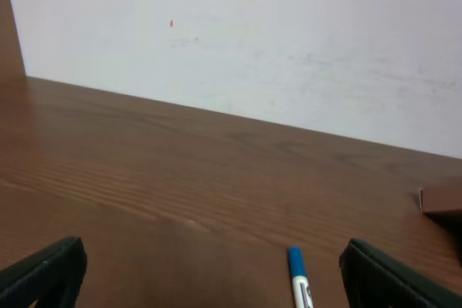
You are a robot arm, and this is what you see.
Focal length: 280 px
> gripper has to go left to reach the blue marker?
No.
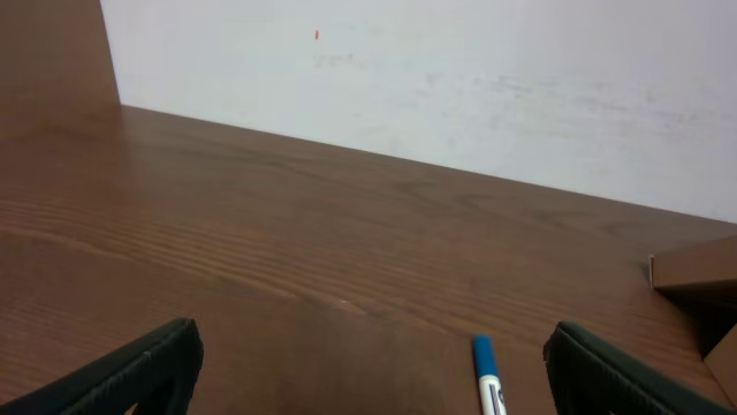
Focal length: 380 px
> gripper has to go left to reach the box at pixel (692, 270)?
No.
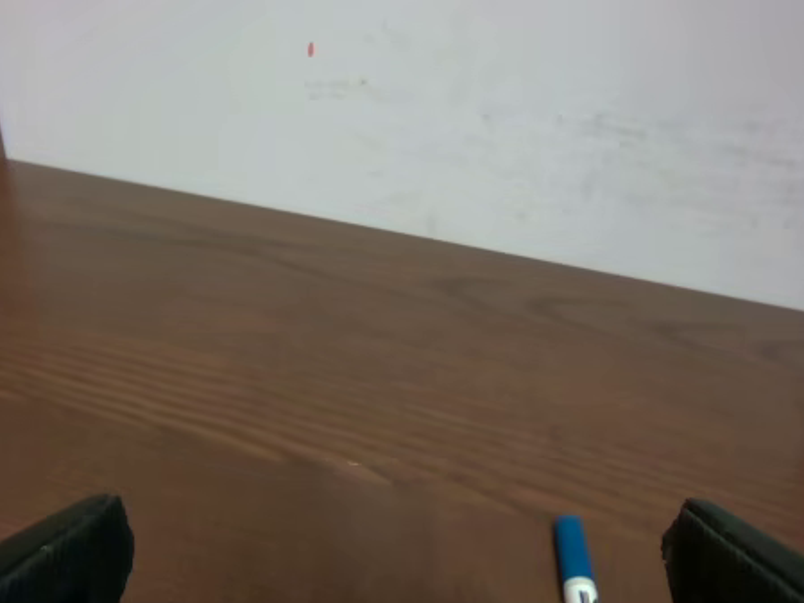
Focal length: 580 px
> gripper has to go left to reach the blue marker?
No.
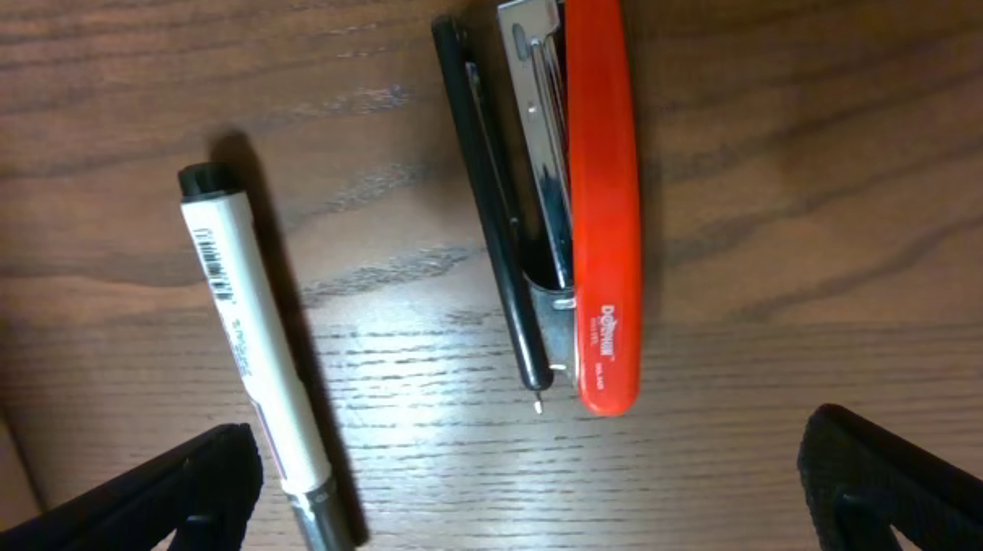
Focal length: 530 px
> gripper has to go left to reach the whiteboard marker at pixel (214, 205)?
Yes.
